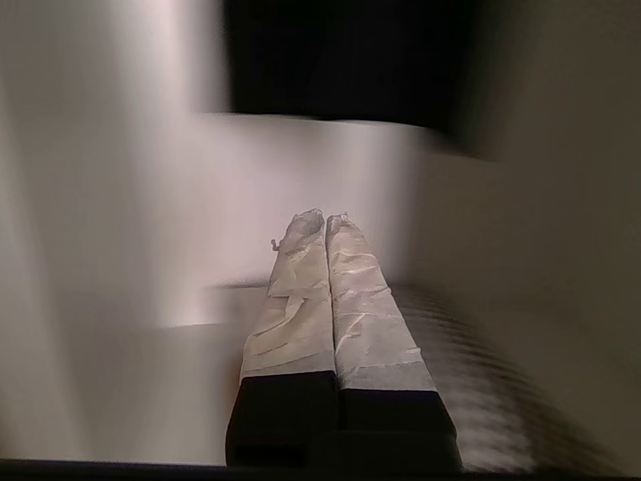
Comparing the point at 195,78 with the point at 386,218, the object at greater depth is the point at 386,218.
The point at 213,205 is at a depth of 711mm.
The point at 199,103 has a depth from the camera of 645mm.
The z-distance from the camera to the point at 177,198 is 693mm.
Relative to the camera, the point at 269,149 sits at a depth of 696mm.
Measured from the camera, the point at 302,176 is 723mm away.
